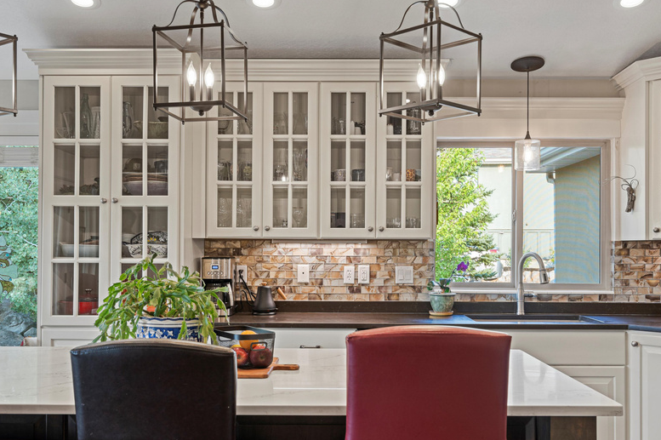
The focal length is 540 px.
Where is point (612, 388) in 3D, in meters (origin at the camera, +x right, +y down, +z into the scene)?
(1.58, 0.95, 2.98)

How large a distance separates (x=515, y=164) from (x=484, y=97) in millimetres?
513

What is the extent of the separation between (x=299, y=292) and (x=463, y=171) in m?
1.39

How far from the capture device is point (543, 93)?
366 centimetres

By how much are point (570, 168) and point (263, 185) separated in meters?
2.12

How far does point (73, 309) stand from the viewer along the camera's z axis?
10.3 feet

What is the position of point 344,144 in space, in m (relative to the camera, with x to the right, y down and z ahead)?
(0.09, -0.47, 3.37)

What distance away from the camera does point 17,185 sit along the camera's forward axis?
3757 millimetres

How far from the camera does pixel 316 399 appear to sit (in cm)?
140

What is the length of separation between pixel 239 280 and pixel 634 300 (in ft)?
8.57

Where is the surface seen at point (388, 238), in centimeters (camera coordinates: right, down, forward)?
(36, 12, 333)

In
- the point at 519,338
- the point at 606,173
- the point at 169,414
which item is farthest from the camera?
the point at 606,173

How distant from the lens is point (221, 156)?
11.1 feet

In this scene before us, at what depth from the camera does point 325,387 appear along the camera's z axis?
60.3 inches

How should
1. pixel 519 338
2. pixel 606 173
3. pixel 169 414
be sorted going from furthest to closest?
pixel 606 173
pixel 519 338
pixel 169 414

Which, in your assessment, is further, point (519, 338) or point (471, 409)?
point (519, 338)

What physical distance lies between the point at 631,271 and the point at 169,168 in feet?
9.96

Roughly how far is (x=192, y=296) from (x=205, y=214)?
1.74 m

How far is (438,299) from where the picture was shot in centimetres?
336

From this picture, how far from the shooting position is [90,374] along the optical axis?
47.7 inches

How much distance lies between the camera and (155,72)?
1.56 metres

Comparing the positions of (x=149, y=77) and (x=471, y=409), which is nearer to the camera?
(x=471, y=409)

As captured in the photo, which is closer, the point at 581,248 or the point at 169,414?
the point at 169,414
